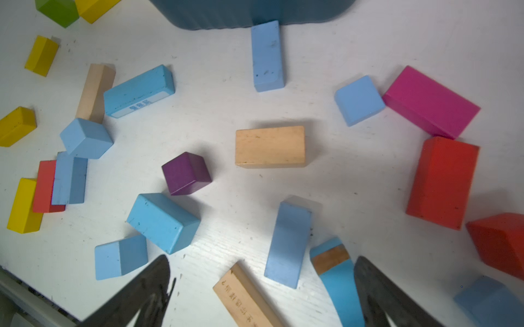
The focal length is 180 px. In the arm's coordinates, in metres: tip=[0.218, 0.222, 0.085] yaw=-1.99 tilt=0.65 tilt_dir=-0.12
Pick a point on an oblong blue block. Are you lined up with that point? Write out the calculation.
Oblong blue block: pixel (288, 243)
Going straight down, the gripper lands at: (280, 238)
Offset right in the image ≈ 0.006 m
Offset up in the image ≈ -0.004 m
Image right, in the arm's axes = (cos(yaw), sin(yaw)) = (cos(-1.99), sin(-1.99)) = (-0.407, -0.913)
Image up, in the arm's axes = (-sin(yaw), cos(yaw)) = (0.913, -0.407)
Move = offset right × image right + offset up × image up = 0.006 × (-0.407, -0.913) + (-0.004) × (0.913, -0.407) = (-0.006, -0.004) m
New position = tip + move = (0.218, 0.222) + (-0.006, -0.004) = (0.212, 0.218) m
Distance to move = √((-0.006)² + (-0.004)²) = 0.007 m
Lined up (within 0.02 m)? 0.007 < 0.02, so yes
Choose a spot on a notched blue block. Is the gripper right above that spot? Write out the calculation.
Notched blue block: pixel (336, 277)
Going straight down, the gripper lands at: (280, 238)
Offset right in the image ≈ 0.044 m
Offset up in the image ≈ -0.024 m
Image right, in the arm's axes = (cos(yaw), sin(yaw)) = (cos(-1.99), sin(-1.99)) = (-0.407, -0.913)
Image up, in the arm's axes = (-sin(yaw), cos(yaw)) = (0.913, -0.407)
Move = offset right × image right + offset up × image up = 0.044 × (-0.407, -0.913) + (-0.024) × (0.913, -0.407) = (-0.040, -0.030) m
New position = tip + move = (0.218, 0.222) + (-0.040, -0.030) = (0.178, 0.192) m
Distance to move = √((-0.040)² + (-0.030)²) = 0.050 m
Lined up (within 0.02 m)? 0.050 ≥ 0.02, so no
